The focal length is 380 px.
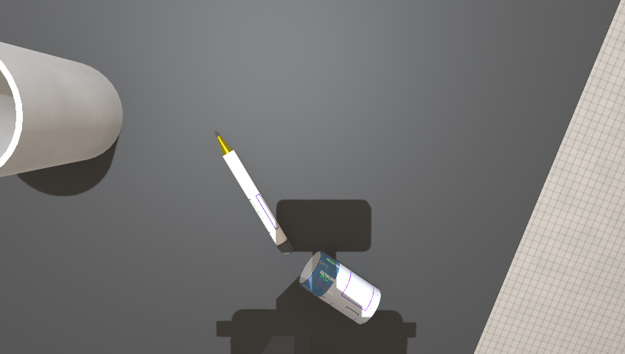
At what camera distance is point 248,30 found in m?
0.298

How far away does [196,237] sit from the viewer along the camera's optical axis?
1.054 ft

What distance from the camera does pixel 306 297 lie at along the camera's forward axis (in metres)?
0.335

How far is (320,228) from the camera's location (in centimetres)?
32.6

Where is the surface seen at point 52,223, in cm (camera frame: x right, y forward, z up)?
(-21.4, 31.3, -3.8)

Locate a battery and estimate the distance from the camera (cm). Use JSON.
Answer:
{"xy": [340, 287], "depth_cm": 30.1}

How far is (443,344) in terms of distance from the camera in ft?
1.145

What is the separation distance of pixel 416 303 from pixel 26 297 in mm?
335

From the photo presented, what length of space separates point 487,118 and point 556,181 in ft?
3.988

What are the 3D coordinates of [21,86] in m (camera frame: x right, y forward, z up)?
(-0.147, 0.191, 0.045)

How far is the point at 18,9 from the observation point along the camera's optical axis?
287 mm

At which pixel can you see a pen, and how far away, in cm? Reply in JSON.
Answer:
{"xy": [254, 197], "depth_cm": 30.8}

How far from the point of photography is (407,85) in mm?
311

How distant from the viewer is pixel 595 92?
1.272 meters

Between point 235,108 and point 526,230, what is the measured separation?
4.372 feet

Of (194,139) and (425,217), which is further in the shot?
(425,217)

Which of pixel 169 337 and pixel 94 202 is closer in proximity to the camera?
pixel 94 202

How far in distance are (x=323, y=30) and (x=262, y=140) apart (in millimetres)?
100
